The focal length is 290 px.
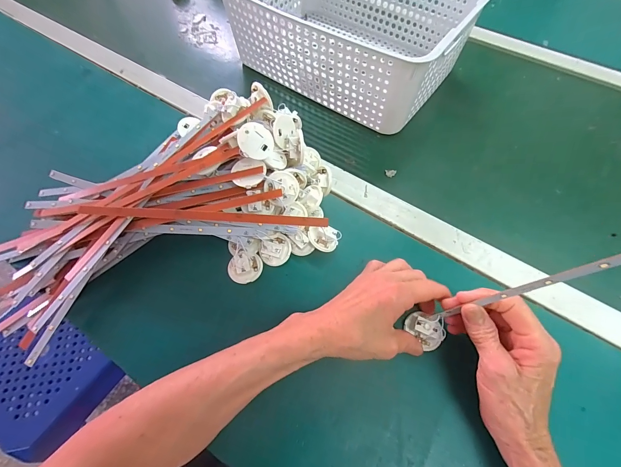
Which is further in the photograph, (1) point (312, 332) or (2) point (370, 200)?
(2) point (370, 200)

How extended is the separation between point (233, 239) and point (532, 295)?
33.9 centimetres

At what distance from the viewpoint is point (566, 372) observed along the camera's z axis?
29.1 centimetres

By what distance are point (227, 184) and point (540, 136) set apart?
460 mm

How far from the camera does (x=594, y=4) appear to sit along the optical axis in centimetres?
66.4

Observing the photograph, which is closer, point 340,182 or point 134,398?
point 134,398

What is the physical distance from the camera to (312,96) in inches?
18.39

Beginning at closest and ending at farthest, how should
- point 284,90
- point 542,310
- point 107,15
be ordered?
point 542,310 < point 284,90 < point 107,15

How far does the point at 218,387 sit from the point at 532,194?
446mm

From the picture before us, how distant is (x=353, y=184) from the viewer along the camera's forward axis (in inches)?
15.56

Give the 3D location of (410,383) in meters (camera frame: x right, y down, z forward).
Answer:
(0.096, 0.144, 0.284)

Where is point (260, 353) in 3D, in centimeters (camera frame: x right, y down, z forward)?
(-4.3, 10.2, 25.1)

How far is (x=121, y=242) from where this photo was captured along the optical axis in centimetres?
33.0

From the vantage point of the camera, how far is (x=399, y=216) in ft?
1.217

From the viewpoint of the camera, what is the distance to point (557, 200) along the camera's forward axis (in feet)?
1.288

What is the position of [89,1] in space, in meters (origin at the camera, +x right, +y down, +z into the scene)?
(-0.600, -0.629, 0.801)

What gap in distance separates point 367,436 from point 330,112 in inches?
16.92

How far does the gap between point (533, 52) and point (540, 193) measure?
317mm

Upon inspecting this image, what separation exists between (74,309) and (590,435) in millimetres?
529

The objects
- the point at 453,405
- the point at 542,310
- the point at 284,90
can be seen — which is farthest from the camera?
the point at 284,90

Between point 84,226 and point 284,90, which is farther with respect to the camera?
point 284,90

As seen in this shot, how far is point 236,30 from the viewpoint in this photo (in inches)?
18.18

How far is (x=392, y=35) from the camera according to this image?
0.554 meters
